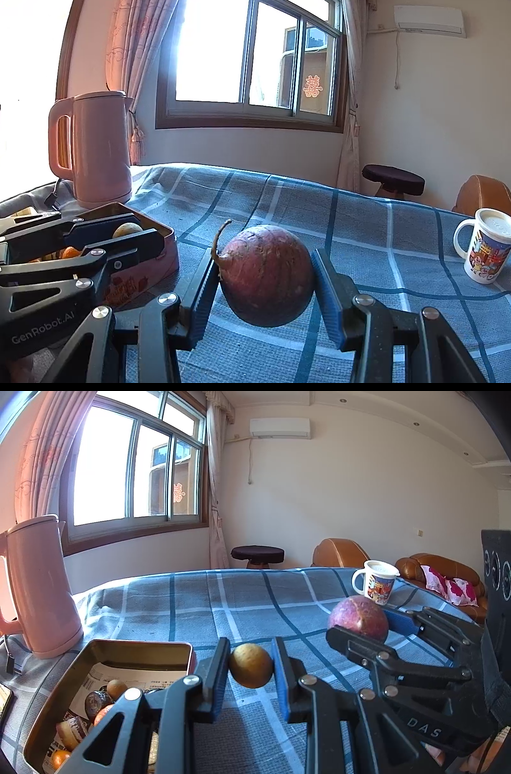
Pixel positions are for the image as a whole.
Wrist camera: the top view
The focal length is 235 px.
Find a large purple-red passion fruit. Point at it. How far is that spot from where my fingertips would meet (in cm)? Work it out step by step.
Where the fingertips would meet: pixel (265, 257), depth ≈ 12.9 cm
Large purple-red passion fruit: pixel (267, 276), depth ≈ 9.0 cm
Forward = object depth − fingertip depth = 9.0 − 12.9 = -3.9 cm
Right of the fingertips ≈ 0.0 cm
Down from the fingertips ≈ -0.3 cm
Total distance = √(forward² + right² + down²) = √((-3.9)² + 0.0² + (-0.3)²) = 3.9 cm
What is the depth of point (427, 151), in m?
1.878
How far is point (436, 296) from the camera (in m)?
0.219
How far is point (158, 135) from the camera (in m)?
1.113
